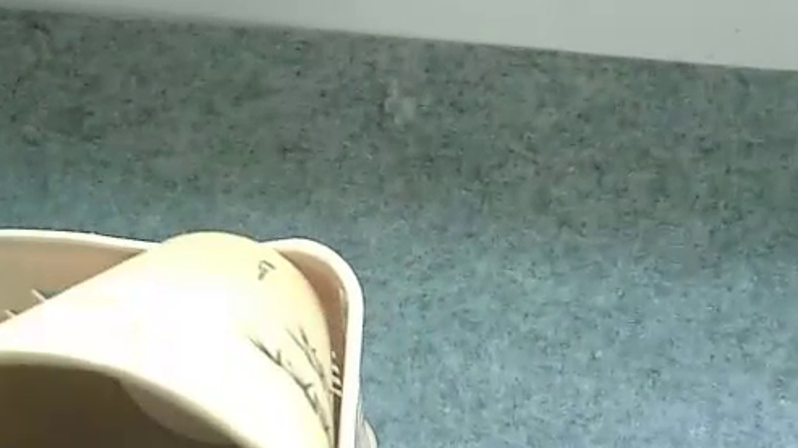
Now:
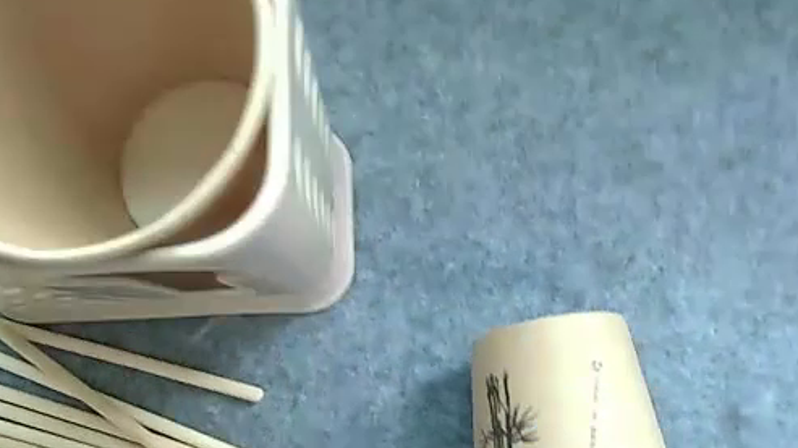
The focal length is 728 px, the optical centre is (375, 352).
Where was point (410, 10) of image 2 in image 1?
[439, 321]
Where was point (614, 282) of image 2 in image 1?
out of view
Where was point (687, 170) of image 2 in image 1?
out of view
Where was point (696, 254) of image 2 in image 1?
out of view
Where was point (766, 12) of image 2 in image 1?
[749, 350]
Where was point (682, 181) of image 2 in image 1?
out of view
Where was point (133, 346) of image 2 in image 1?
out of view
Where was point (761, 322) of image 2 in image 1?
out of view
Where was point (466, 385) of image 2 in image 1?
out of view
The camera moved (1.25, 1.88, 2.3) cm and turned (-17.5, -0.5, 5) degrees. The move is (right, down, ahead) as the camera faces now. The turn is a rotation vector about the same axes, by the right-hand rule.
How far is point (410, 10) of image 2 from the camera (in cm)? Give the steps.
Same point in image 1: (439, 321)
Lens distortion: small
Without the rotation = (439, 321) rotated by (17.5, 0.5, -5) degrees = (436, 82)
Disparity in y = 82 - 10 = 72 px
Pixels from centre = 82 - 352 = -270 px
Depth = (focal length * move down - pixels from centre * move ahead) / disparity = (728 * 1.88 - (-270) * 2.3) / 72 = (1368.64 - (-621)) / 72 = 1989.64 / 72 = 27.6 cm
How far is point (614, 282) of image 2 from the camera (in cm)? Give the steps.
Same point in image 1: out of view, so can't triangulate
Depth by eye: about 27.8 cm
